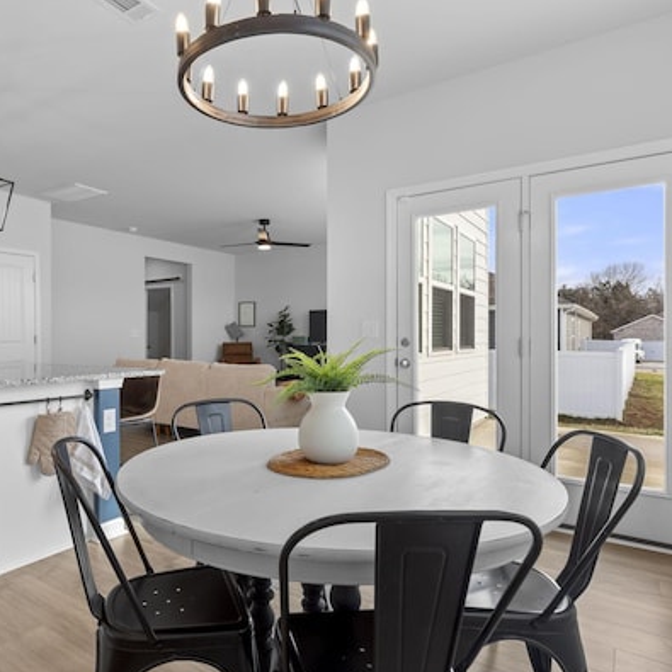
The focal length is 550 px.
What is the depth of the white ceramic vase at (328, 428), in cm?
157.2
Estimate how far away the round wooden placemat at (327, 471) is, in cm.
154.1
